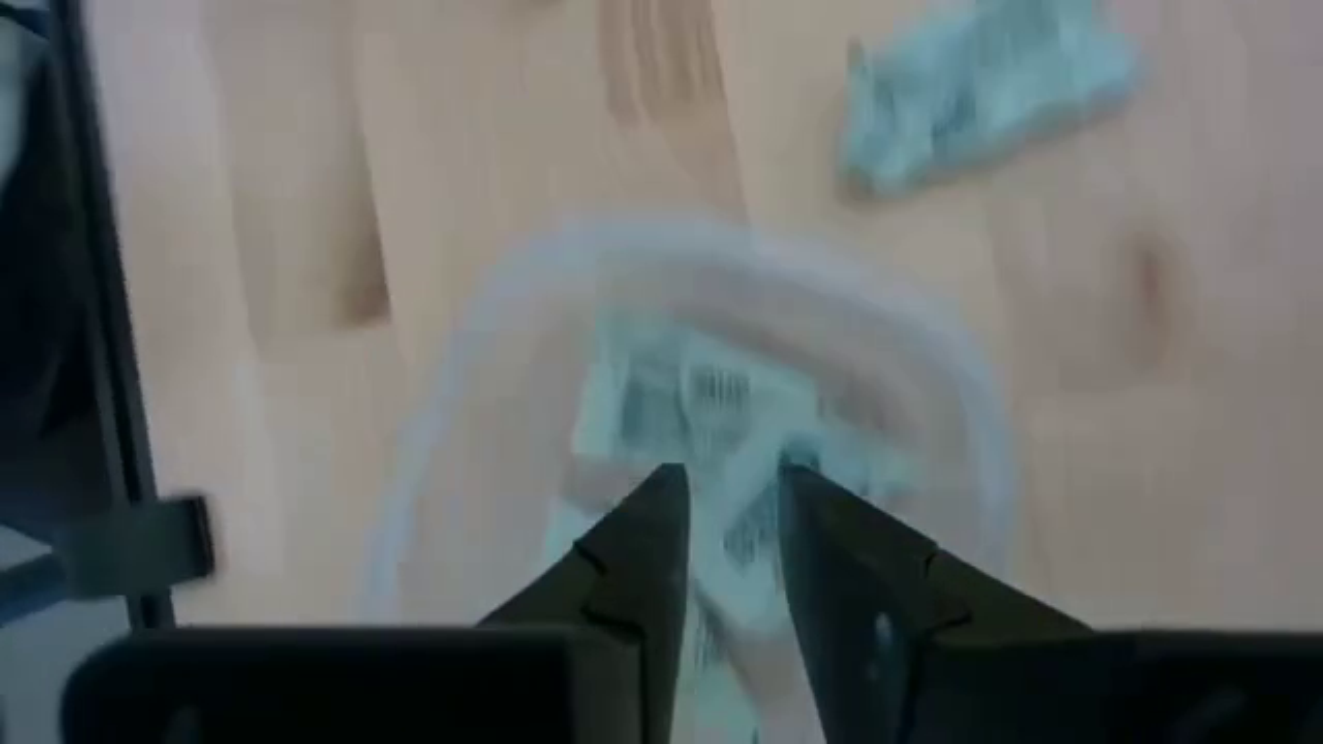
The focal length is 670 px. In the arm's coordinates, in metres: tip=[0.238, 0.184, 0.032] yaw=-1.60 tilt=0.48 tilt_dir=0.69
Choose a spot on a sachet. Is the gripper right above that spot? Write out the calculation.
Sachet: at (736, 556)
Where the gripper would land: (768, 462)
Offset right in the picture ≈ -0.007 m
Offset up in the picture ≈ -0.021 m
Picture right, in the arm's axes = (cos(yaw), sin(yaw)) = (cos(-1.60), sin(-1.60)) = (-0.029, -1.000)
Picture up, in the arm's axes = (-sin(yaw), cos(yaw)) = (1.000, -0.029)
Move = offset right × picture right + offset up × picture up = -0.007 × (-0.029, -1.000) + (-0.021) × (1.000, -0.029) = (-0.021, 0.008) m
New position = tip + move = (0.238, 0.184) + (-0.021, 0.008) = (0.217, 0.192) m
Distance to move = √((-0.021)² + 0.008²) = 0.022 m
Lined up (within 0.02 m)? 0.022 ≥ 0.02, so no
